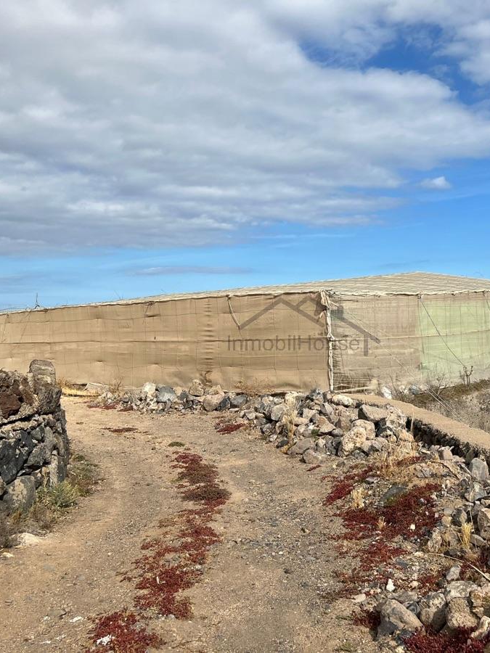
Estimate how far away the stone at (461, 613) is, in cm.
347.1
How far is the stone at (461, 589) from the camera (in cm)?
388.3
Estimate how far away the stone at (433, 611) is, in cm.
368.8
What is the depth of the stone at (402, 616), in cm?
364.6
